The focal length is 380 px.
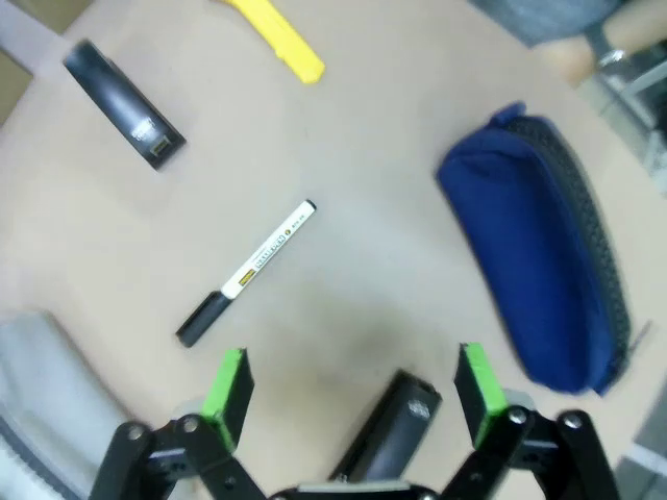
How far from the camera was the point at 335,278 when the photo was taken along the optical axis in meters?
0.266

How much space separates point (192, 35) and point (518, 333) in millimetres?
359

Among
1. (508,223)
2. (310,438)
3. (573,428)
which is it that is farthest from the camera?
(310,438)

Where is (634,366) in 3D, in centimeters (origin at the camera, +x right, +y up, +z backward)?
(30.7, -11.1, -28.4)

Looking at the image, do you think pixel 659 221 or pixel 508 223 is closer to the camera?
pixel 508 223

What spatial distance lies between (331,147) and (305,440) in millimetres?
220

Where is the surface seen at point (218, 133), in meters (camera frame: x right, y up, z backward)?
(-0.087, 0.093, -0.262)

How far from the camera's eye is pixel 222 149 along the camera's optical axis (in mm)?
262

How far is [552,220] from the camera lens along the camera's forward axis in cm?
20.4

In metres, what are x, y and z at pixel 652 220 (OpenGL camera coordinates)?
(0.337, 0.039, -0.293)

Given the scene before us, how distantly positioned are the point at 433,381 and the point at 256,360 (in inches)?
5.24

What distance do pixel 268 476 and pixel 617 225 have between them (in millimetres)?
384

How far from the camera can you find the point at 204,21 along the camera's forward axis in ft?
0.867

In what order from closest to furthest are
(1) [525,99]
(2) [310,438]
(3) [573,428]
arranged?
(3) [573,428]
(2) [310,438]
(1) [525,99]

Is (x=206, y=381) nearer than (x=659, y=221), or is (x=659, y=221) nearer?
(x=206, y=381)

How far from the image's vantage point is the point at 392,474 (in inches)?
8.80

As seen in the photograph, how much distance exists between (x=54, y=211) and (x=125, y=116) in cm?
11.0

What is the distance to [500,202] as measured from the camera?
0.235 m

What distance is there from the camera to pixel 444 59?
28.0 cm

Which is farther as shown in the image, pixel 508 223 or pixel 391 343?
pixel 391 343

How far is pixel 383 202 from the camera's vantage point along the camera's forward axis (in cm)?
27.0

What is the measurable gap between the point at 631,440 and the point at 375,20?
1.634 ft

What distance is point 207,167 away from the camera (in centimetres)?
26.1
